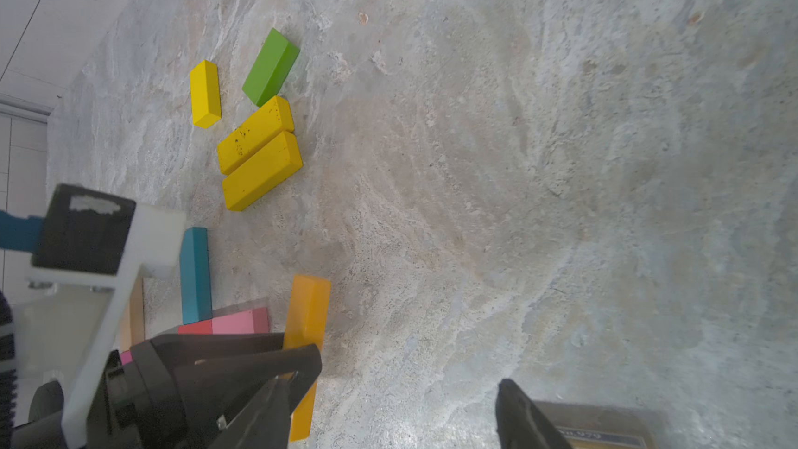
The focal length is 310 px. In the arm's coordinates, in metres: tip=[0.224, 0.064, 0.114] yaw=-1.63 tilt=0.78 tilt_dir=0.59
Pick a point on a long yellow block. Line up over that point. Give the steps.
Long yellow block: pixel (310, 291)
Going straight down, the gripper lands at: (481, 327)
Gap right in the picture ~ -0.091 m
Gap up in the picture ~ 0.018 m
Picture right, in the arm's axes = (cos(yaw), sin(yaw)) = (cos(-1.63), sin(-1.63)) = (-0.059, -0.998)
Picture up, in the arm's axes = (-sin(yaw), cos(yaw)) = (0.998, -0.059)
Move = gap right * picture right + gap up * picture up = -0.091 * (-0.059, -0.998) + 0.018 * (0.998, -0.059) = (0.023, 0.090) m
New position = tip + move = (0.224, 0.064) + (0.023, 0.090) = (0.247, 0.154) m
Distance to move = sqrt(0.023**2 + 0.090**2) = 0.093 m
Already lined up (within 0.02 m)? 0.093 >= 0.02, so no
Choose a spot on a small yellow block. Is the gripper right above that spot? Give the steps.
Small yellow block: pixel (205, 83)
Going straight down, the gripper lands at: (481, 327)
Gap right in the picture ~ -0.277 m
Gap up in the picture ~ 0.207 m
Picture right, in the arm's axes = (cos(yaw), sin(yaw)) = (cos(-1.63), sin(-1.63)) = (-0.059, -0.998)
Picture up, in the arm's axes = (-sin(yaw), cos(yaw)) = (0.998, -0.059)
Move = gap right * picture right + gap up * picture up = -0.277 * (-0.059, -0.998) + 0.207 * (0.998, -0.059) = (0.223, 0.264) m
New position = tip + move = (0.224, 0.064) + (0.223, 0.264) = (0.447, 0.328) m
Distance to move = sqrt(0.223**2 + 0.264**2) = 0.346 m
Lined up (within 0.02 m)? 0.346 >= 0.02, so no
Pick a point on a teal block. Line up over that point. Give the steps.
Teal block: pixel (193, 252)
Going straight down, the gripper lands at: (481, 327)
Gap right in the picture ~ -0.284 m
Gap up in the picture ~ 0.040 m
Picture right, in the arm's axes = (cos(yaw), sin(yaw)) = (cos(-1.63), sin(-1.63)) = (-0.059, -0.998)
Picture up, in the arm's axes = (-sin(yaw), cos(yaw)) = (0.998, -0.059)
Move = gap right * picture right + gap up * picture up = -0.284 * (-0.059, -0.998) + 0.040 * (0.998, -0.059) = (0.057, 0.281) m
New position = tip + move = (0.224, 0.064) + (0.057, 0.281) = (0.281, 0.345) m
Distance to move = sqrt(0.057**2 + 0.281**2) = 0.287 m
Already lined up (within 0.02 m)? 0.287 >= 0.02, so no
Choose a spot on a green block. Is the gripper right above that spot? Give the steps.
Green block: pixel (276, 57)
Going straight down, the gripper lands at: (481, 327)
Gap right in the picture ~ -0.165 m
Gap up in the picture ~ 0.199 m
Picture right, in the arm's axes = (cos(yaw), sin(yaw)) = (cos(-1.63), sin(-1.63)) = (-0.059, -0.998)
Picture up, in the arm's axes = (-sin(yaw), cos(yaw)) = (0.998, -0.059)
Move = gap right * picture right + gap up * picture up = -0.165 * (-0.059, -0.998) + 0.199 * (0.998, -0.059) = (0.208, 0.153) m
New position = tip + move = (0.224, 0.064) + (0.208, 0.153) = (0.432, 0.217) m
Distance to move = sqrt(0.208**2 + 0.153**2) = 0.258 m
Lined up (within 0.02 m)? 0.258 >= 0.02, so no
